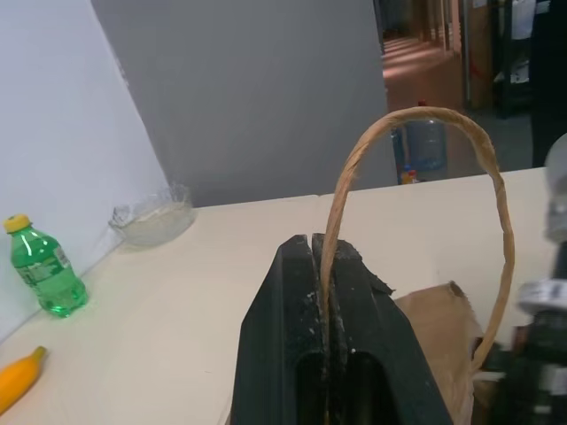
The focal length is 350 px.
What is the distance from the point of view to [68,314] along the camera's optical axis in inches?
20.54

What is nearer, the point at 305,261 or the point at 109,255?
the point at 305,261

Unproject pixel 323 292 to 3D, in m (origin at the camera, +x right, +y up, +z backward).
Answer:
(0.008, -0.015, -0.068)

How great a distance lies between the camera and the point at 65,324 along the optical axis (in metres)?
0.503

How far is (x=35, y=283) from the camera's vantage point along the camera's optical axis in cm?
48.7

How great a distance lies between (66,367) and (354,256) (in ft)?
1.544

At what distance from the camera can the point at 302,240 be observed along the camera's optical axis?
0.086 m

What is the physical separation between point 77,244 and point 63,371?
0.275 metres

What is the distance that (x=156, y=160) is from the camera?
0.831m

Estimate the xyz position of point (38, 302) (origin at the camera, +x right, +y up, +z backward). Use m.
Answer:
(-0.392, -0.142, -0.554)

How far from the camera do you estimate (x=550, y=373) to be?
0.513 feet

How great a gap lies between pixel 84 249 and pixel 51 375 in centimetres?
27.6

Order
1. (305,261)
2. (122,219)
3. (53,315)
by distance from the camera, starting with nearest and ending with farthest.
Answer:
(305,261) < (53,315) < (122,219)

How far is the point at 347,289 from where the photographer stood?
6.8 cm

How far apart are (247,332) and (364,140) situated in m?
0.046

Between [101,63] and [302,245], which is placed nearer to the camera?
[302,245]

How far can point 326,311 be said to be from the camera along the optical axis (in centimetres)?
6.5

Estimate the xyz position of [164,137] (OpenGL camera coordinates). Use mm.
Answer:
(-278, 176, -811)

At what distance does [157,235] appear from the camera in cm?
64.7

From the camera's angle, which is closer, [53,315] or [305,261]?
[305,261]

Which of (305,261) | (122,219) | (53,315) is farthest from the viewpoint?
(122,219)

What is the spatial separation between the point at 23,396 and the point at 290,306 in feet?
1.570

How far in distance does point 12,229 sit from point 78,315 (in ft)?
0.495
